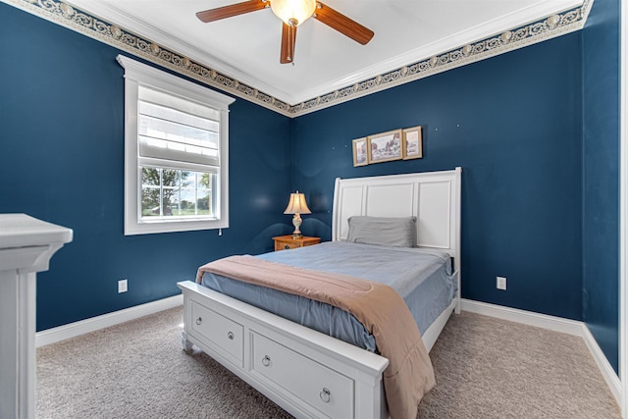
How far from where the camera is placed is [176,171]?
3.03 metres

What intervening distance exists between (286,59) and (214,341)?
2.21 meters

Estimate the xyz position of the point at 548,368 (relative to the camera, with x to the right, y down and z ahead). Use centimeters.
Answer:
(159, 108, 183)

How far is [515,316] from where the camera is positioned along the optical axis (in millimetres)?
2551

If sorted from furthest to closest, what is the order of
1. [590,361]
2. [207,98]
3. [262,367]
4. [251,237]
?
[251,237] → [207,98] → [590,361] → [262,367]

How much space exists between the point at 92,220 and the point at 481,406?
320 centimetres

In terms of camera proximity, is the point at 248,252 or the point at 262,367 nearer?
the point at 262,367

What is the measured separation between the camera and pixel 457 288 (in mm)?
2732

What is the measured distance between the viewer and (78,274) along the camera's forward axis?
7.59 ft

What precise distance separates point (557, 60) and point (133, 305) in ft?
15.0

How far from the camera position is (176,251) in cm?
296

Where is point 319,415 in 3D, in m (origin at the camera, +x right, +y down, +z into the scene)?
(0.03, 0.98, 1.28)

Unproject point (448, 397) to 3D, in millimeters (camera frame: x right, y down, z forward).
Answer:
(787, 1099, 1567)

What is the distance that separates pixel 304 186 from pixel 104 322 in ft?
9.56

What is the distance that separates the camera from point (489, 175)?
2723mm

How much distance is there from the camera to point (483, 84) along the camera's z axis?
277 centimetres

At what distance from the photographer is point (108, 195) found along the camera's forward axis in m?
2.48

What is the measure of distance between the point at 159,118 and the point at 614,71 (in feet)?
12.1

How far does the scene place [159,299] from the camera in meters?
2.81

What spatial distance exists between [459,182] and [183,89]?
3.16m

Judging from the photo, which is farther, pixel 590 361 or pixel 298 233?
pixel 298 233

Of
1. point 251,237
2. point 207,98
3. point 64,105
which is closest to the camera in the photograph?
point 64,105

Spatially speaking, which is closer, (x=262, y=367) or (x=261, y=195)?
(x=262, y=367)
